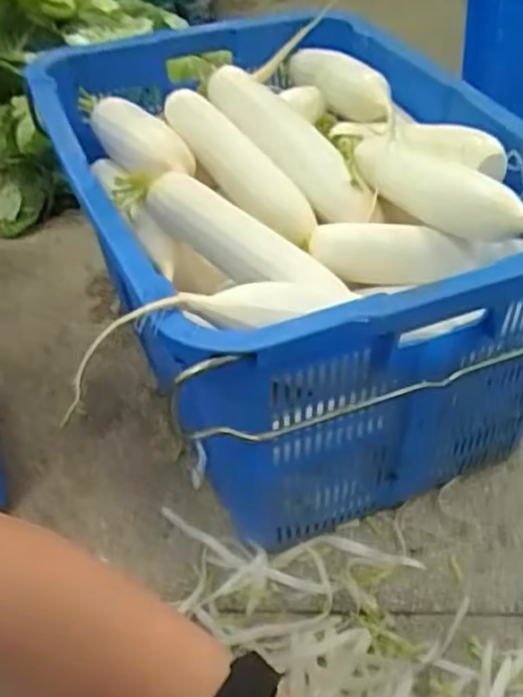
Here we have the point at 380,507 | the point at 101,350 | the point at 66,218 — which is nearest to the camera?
the point at 380,507

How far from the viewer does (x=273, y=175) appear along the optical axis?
86.3cm

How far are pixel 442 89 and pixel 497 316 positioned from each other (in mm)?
427

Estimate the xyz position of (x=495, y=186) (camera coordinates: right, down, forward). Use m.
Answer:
(0.241, -0.162, 0.724)

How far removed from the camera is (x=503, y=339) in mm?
700

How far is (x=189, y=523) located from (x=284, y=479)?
0.21 meters

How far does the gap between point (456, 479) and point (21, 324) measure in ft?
2.50

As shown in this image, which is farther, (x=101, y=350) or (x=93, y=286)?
(x=93, y=286)

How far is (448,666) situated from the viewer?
710 mm

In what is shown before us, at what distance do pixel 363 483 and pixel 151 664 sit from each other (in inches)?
21.02

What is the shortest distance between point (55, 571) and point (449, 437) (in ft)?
1.89

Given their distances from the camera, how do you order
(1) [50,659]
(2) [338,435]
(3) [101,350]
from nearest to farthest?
(1) [50,659] < (2) [338,435] < (3) [101,350]

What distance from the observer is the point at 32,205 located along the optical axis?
1.45 metres

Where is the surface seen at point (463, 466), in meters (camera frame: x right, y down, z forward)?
(0.255, 0.150, 0.858)

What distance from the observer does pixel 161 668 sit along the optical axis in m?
0.29

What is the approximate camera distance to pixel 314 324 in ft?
1.89

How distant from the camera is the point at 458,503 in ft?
2.89

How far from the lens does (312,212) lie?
81.8 cm

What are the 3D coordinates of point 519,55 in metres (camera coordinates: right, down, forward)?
(0.516, -0.570, 1.426)

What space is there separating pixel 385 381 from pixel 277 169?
31.9cm

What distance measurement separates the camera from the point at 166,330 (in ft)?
1.90

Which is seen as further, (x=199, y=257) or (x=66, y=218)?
(x=66, y=218)

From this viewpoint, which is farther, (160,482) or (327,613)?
(160,482)
